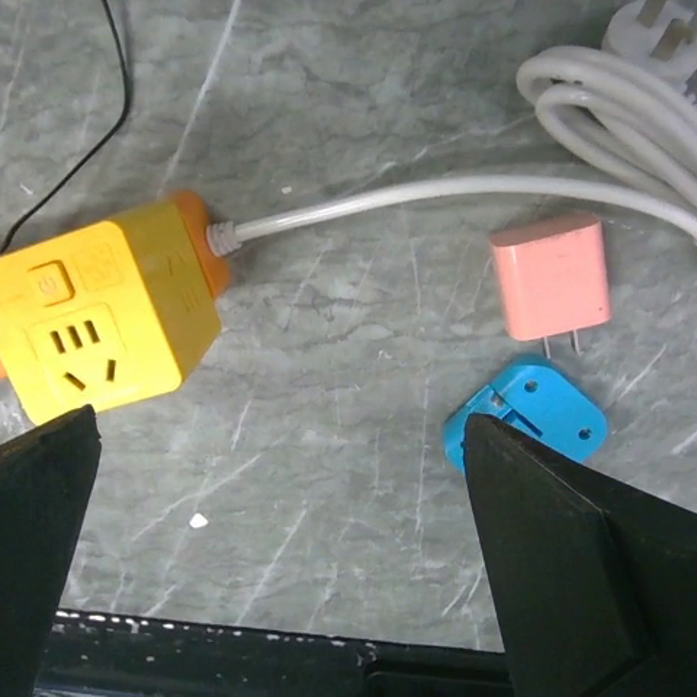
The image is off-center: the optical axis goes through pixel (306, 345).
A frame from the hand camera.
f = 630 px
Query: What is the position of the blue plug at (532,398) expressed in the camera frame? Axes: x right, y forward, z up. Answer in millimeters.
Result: (102, 284, -24)
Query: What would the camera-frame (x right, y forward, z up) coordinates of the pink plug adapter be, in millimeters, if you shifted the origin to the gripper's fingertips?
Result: (102, 100, 55)
